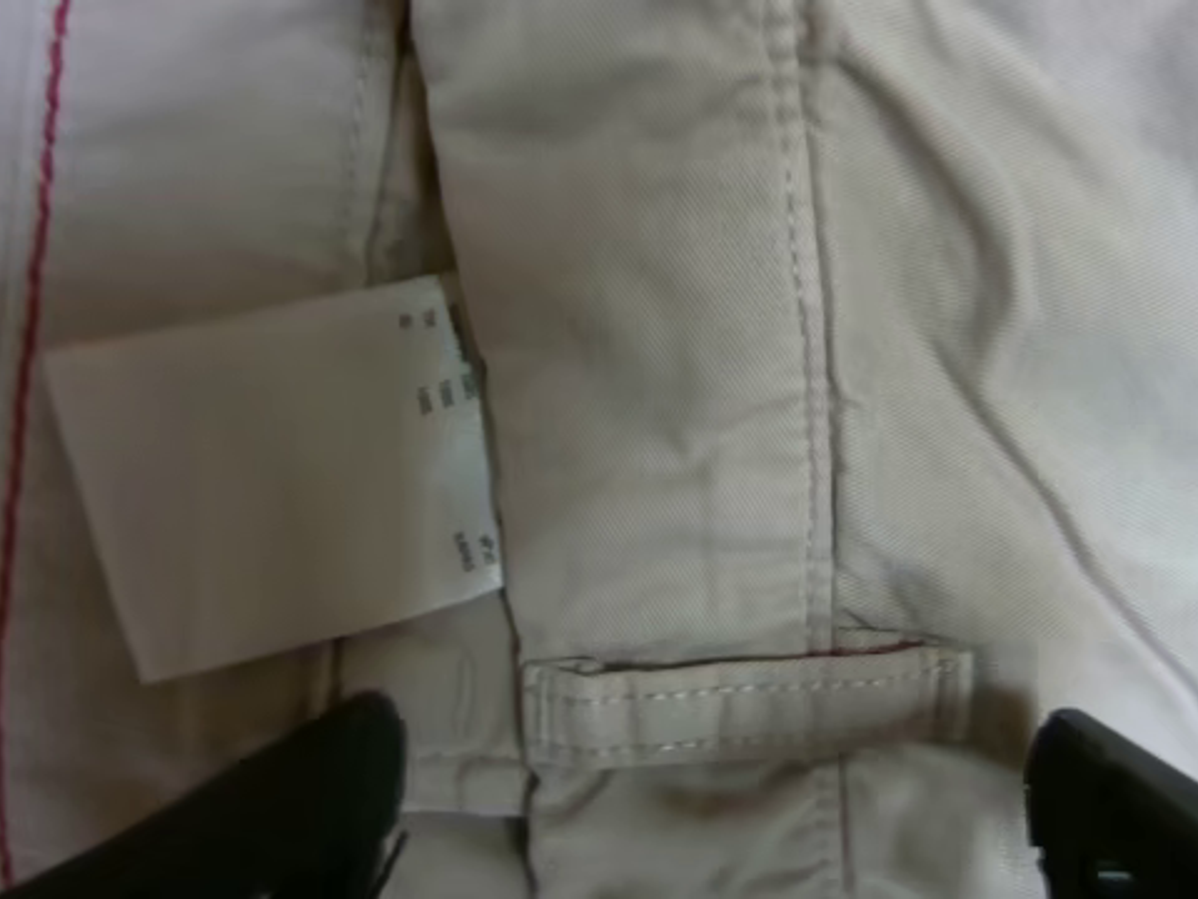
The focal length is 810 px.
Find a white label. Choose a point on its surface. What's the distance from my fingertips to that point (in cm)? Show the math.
Where the fingertips would meet: at (713, 739), depth ≈ 9.5 cm
White label: at (273, 475), depth ≈ 8.9 cm
Forward = object depth − fingertip depth = 8.9 − 9.5 = -0.6 cm
Right of the fingertips ≈ -4.9 cm
Down from the fingertips ≈ -3.1 cm
Straight-line distance = √(forward² + right² + down²) = √((-0.6)² + (-4.9)² + (-3.1)²) = 5.8 cm
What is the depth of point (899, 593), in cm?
10.3
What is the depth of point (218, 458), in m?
0.088
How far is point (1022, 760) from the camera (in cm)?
10.4
